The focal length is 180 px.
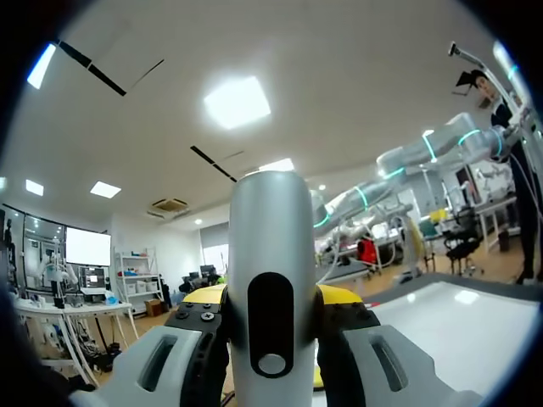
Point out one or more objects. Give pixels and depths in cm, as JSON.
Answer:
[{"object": "probe", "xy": [271, 280], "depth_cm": 7.4}]

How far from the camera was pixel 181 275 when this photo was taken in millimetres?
4638

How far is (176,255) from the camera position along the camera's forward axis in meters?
4.746

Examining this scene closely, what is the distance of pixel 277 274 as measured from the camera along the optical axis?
7.6cm

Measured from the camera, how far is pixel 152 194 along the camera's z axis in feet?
10.005

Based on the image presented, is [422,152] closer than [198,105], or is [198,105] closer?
[422,152]

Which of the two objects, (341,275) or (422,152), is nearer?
(422,152)

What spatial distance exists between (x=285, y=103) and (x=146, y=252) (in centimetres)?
474.6

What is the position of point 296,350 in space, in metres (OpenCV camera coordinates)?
(0.010, 0.069, 0.068)

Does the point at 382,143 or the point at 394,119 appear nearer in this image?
the point at 394,119

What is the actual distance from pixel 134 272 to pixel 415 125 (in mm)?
6841

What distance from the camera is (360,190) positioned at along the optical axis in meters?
0.604

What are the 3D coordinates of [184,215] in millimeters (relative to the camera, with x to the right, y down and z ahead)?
(-2463, 160, 4414)

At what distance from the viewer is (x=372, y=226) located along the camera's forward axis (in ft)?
4.610

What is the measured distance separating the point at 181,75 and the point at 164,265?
15.637 feet

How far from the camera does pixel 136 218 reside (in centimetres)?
381.7

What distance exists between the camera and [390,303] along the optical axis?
463 mm

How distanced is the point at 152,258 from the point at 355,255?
5269 millimetres
